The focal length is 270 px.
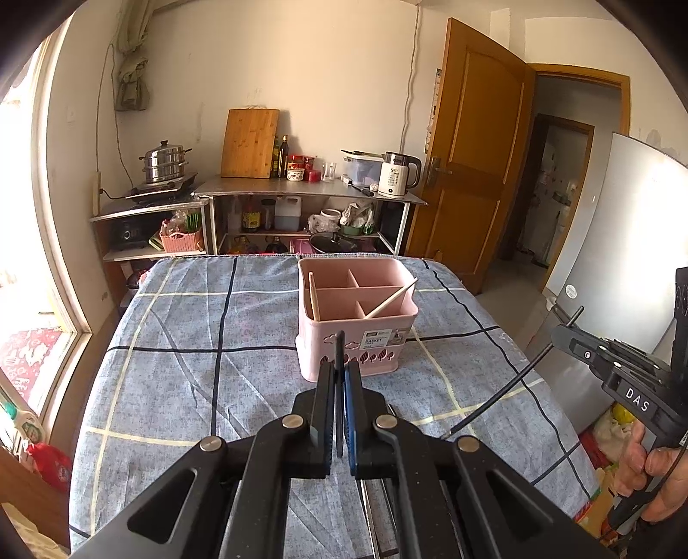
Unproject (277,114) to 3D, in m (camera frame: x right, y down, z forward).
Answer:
(-0.373, -1.092, 1.229)

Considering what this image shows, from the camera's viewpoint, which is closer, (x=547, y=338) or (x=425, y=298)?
(x=425, y=298)

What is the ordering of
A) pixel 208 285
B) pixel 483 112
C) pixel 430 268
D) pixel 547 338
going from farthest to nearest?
pixel 483 112, pixel 547 338, pixel 430 268, pixel 208 285

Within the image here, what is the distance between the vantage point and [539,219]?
2743mm

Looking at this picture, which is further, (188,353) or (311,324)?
(188,353)

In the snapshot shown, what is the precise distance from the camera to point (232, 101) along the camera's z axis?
114.4 cm

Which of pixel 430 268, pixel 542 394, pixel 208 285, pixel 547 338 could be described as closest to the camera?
pixel 542 394

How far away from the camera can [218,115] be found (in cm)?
117.2

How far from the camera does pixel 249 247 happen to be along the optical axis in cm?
161.7

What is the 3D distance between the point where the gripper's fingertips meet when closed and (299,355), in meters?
0.268

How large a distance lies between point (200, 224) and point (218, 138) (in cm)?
60.9

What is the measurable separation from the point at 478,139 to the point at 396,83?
64.4 cm

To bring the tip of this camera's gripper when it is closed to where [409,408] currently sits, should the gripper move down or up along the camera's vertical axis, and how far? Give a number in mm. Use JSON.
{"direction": "down", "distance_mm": 114}

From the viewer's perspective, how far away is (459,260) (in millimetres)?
1770

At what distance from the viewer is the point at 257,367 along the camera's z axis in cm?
36.0

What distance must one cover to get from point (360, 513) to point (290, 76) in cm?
184.3

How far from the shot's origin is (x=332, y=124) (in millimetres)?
1373

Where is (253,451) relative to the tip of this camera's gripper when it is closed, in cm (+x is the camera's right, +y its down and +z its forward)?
(-2.5, 0.8, -6.7)

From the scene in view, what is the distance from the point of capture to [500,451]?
0.903ft

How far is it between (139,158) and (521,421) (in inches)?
71.08

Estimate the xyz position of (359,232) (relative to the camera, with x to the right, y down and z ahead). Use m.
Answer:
(0.120, -0.438, 1.658)

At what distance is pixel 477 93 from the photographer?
1041mm

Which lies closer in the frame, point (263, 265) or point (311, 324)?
point (311, 324)

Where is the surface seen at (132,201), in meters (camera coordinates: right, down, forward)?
(-1.101, -0.525, 1.000)

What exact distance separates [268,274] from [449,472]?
0.540m

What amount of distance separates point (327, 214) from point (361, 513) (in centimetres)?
157.7

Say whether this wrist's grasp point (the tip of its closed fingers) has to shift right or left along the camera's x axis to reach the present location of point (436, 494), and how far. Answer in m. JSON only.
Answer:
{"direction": "right", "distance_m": 0.024}
